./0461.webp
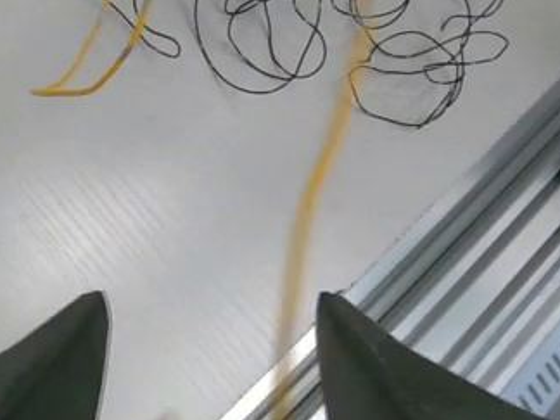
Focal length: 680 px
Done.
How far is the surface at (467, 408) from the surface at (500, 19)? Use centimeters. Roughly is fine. About 48 centimetres, straight-line.
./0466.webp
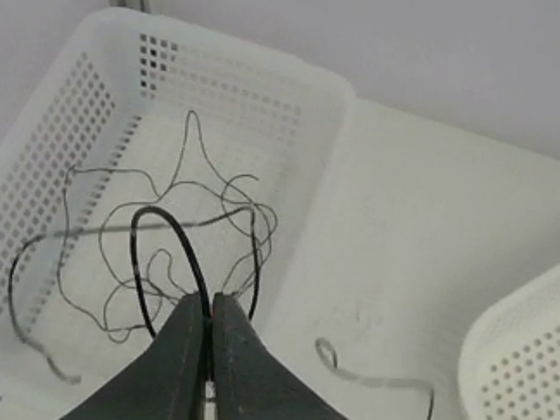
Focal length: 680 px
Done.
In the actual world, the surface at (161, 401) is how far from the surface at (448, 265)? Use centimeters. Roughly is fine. ~59 centimetres
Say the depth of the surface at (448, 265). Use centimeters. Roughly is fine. 65 centimetres.
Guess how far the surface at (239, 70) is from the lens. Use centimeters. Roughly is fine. The camera is 63 centimetres from the surface at (239, 70).
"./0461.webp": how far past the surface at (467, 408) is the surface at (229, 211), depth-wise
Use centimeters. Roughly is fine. The gap is 33 centimetres.
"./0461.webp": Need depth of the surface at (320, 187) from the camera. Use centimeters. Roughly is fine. Depth: 44 centimetres.
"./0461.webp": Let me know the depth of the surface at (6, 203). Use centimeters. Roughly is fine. It's 36 centimetres away.
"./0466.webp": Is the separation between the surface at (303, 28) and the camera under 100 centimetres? yes
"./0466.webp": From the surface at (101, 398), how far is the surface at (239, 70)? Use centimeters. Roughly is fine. Around 56 centimetres, point to point.
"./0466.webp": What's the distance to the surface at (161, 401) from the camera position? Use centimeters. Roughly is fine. It's about 8 centimetres away.
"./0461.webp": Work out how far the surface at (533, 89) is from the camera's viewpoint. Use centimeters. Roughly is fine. Its depth is about 52 centimetres.
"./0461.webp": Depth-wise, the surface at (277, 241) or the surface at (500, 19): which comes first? Closer: the surface at (277, 241)
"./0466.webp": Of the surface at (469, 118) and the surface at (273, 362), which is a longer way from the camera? The surface at (469, 118) is farther.
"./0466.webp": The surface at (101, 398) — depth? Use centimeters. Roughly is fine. 9 centimetres or so.
